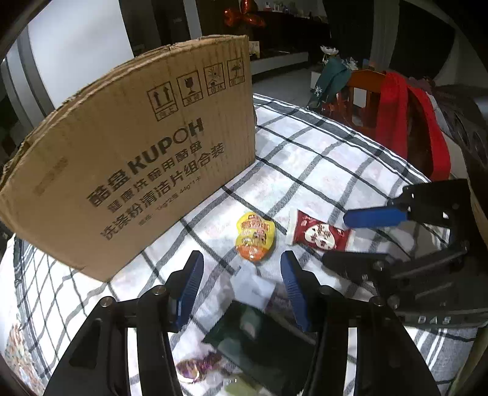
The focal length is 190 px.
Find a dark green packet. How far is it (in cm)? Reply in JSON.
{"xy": [262, 338], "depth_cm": 11.4}
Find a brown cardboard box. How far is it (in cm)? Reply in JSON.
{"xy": [131, 152], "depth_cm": 10.5}
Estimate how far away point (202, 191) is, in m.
0.188
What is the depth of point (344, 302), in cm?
6.7
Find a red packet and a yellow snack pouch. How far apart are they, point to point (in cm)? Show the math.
Red packet: at (317, 235), depth ≈ 14.8 cm
Yellow snack pouch: at (255, 238), depth ≈ 15.5 cm
Gap across the image ≈ 5.3 cm
Depth gap = 15.5 - 14.8 = 0.7 cm
Total distance = √(gap across the image² + depth gap²) = √(5.3² + 0.7²) = 5.3 cm
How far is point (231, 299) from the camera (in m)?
0.142
